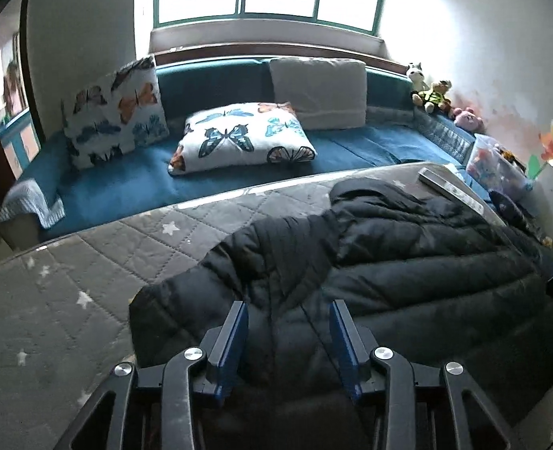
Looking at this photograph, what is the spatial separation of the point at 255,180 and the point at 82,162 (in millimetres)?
1143

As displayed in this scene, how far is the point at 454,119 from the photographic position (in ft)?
5.069

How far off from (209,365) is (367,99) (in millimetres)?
2078

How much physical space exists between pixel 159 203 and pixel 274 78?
1.038 m

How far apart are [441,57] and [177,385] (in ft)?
8.083

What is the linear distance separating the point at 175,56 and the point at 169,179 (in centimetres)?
112.1

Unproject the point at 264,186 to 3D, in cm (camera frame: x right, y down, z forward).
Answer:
(-2.5, -8.1, 52.1)

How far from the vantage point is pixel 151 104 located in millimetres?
1208

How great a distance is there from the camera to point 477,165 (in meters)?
1.250

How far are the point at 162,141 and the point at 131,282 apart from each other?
1.368 meters

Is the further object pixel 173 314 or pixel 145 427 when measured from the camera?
pixel 173 314

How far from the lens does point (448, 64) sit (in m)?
1.350

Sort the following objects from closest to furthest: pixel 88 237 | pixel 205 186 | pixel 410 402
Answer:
pixel 410 402 < pixel 88 237 < pixel 205 186

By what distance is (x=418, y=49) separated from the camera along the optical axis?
1587 millimetres

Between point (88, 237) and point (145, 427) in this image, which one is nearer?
point (145, 427)

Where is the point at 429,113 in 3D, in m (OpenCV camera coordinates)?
(1.342, -1.026, 1.734)

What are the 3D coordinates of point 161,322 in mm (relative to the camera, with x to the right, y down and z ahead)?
(-95, 77, 174)

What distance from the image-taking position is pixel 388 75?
164.4 cm

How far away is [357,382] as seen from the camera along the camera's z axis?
0.061m

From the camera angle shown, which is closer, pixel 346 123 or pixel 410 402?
pixel 410 402

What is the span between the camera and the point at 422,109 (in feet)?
5.882

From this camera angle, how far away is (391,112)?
1.835 metres

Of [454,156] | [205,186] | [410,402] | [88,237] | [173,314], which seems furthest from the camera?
[454,156]
